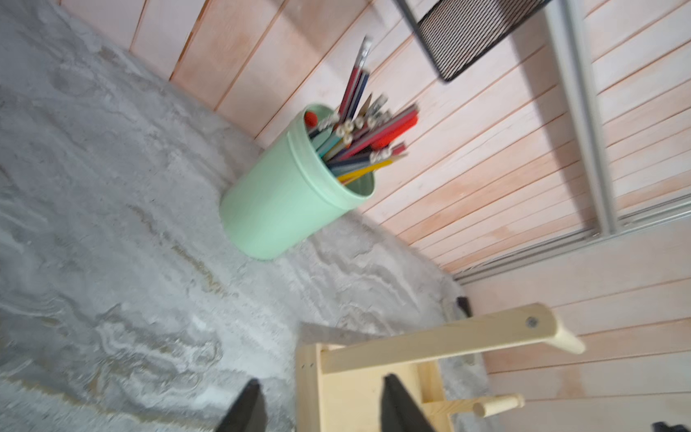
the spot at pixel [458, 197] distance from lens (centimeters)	61
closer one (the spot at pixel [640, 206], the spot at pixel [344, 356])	spot at pixel [344, 356]
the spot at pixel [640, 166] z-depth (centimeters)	61
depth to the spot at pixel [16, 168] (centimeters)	19
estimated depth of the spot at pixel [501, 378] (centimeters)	76
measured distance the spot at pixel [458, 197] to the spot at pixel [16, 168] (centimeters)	65
